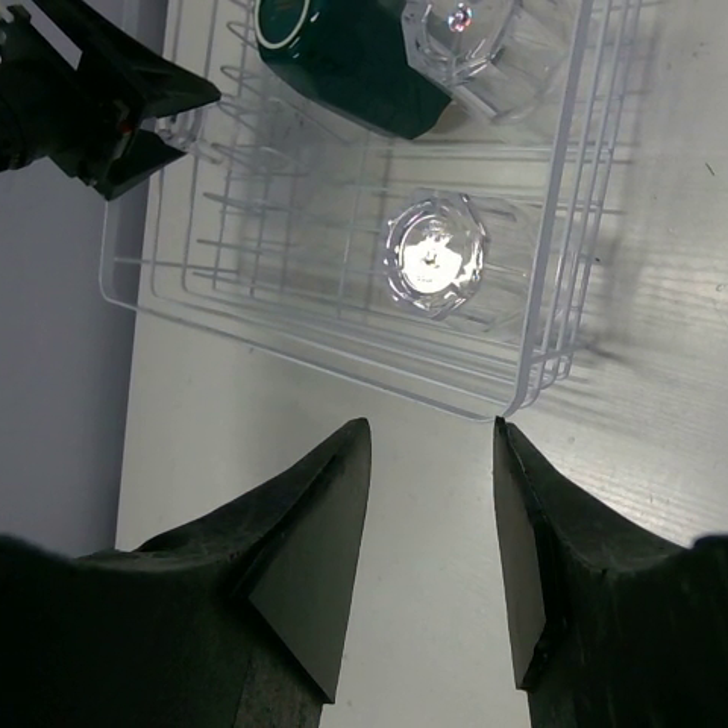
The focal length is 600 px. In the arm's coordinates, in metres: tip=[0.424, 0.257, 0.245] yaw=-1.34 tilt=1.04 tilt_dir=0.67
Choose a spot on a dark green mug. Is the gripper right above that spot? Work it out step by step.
Dark green mug: at (335, 49)
Going straight down, the gripper lands at: (687, 401)
Offset right in the picture ≈ -0.146 m
Offset up in the picture ≈ 0.191 m
Picture right, in the arm's axes = (cos(yaw), sin(yaw)) = (cos(-1.34), sin(-1.34)) = (0.229, -0.973)
Picture up, in the arm's axes = (-sin(yaw), cos(yaw)) = (0.973, 0.229)
Move = offset right · picture right + offset up · picture up = -0.146 · (0.229, -0.973) + 0.191 · (0.973, 0.229) = (0.152, 0.186) m
Goal = tip + move = (0.424, 0.257) + (0.152, 0.186) = (0.576, 0.443) m
Distance to move = √(0.152² + 0.186²) = 0.240 m
Lined up (within 0.02 m)? 0.240 ≥ 0.02, so no
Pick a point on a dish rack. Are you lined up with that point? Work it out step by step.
Dish rack: at (261, 257)
Going straight down, the gripper lands at: (687, 401)
Offset right in the picture ≈ -0.373 m
Offset up in the picture ≈ 0.123 m
Picture right, in the arm's axes = (cos(yaw), sin(yaw)) = (cos(-1.34), sin(-1.34)) = (0.229, -0.973)
Picture up, in the arm's axes = (-sin(yaw), cos(yaw)) = (0.973, 0.229)
Move = offset right · picture right + offset up · picture up = -0.373 · (0.229, -0.973) + 0.123 · (0.973, 0.229) = (0.034, 0.391) m
Goal = tip + move = (0.424, 0.257) + (0.034, 0.391) = (0.458, 0.648) m
Distance to move = √(0.034² + 0.391²) = 0.392 m
Lined up (within 0.02 m)? 0.392 ≥ 0.02, so no
